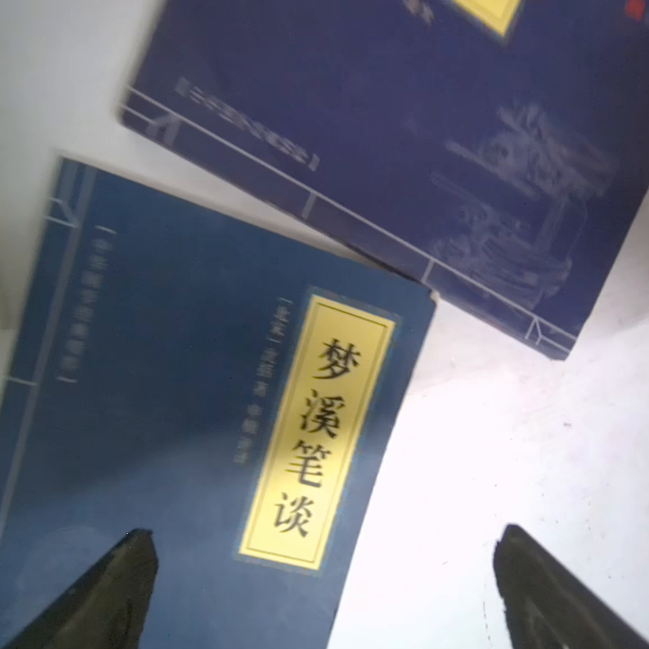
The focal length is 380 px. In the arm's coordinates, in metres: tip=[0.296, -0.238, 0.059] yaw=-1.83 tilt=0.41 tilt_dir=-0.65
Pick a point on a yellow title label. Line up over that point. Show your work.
Yellow title label: at (345, 335)
Spot straight below the gripper: (307, 466)
Offset right in the picture ~ 0.014 m
Offset up in the picture ~ 0.046 m
Picture right, in the arm's axes = (cos(yaw), sin(yaw)) = (cos(-1.83), sin(-1.83)) = (-0.256, -0.967)
Picture up, in the arm's axes = (-sin(yaw), cos(yaw)) = (0.967, -0.256)
Move = offset right * picture right + offset up * picture up = 0.014 * (-0.256, -0.967) + 0.046 * (0.967, -0.256) = (0.041, -0.025) m
Goal = tip + move = (0.296, -0.238) + (0.041, -0.025) = (0.337, -0.263) m
Distance to move = sqrt(0.041**2 + (-0.025)**2) = 0.048 m
Lined up before the move (within 0.02 m)? 0.048 >= 0.02, so no
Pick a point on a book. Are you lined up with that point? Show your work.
Book: at (214, 357)
Spot straight below the gripper: (307, 466)
Offset right in the picture ~ -0.032 m
Offset up in the picture ~ 0.039 m
Picture right, in the arm's axes = (cos(yaw), sin(yaw)) = (cos(-1.83), sin(-1.83)) = (-0.256, -0.967)
Picture up, in the arm's axes = (-sin(yaw), cos(yaw)) = (0.967, -0.256)
Move = offset right * picture right + offset up * picture up = -0.032 * (-0.256, -0.967) + 0.039 * (0.967, -0.256) = (0.046, 0.021) m
Goal = tip + move = (0.296, -0.238) + (0.046, 0.021) = (0.342, -0.217) m
Distance to move = sqrt(0.046**2 + 0.021**2) = 0.051 m
Lined up (within 0.02 m)? 0.051 >= 0.02, so no
